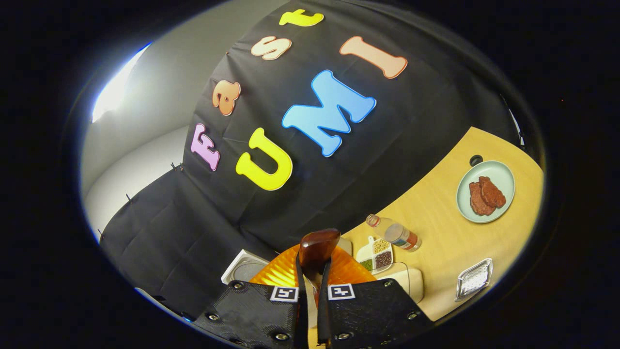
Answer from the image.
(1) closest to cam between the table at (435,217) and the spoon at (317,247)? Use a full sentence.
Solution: Checking the table at (435,217) against the spoon at (317,247), the one with less depth is the spoon.
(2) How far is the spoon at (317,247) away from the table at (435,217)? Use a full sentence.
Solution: The distance separating the spoon at (317,247) and the table at (435,217) is roughly 47.5 centimetres.
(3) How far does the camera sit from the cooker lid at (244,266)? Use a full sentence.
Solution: The camera depth at the cooker lid at (244,266) is 50.1 centimetres.
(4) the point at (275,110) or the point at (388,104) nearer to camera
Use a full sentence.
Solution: Depth-wise, of the point at (275,110) and the point at (388,104), the nearer is the point at (388,104).
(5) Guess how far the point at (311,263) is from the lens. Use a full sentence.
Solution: In this image, the depth of the point at (311,263) is roughly 9.7 centimetres.
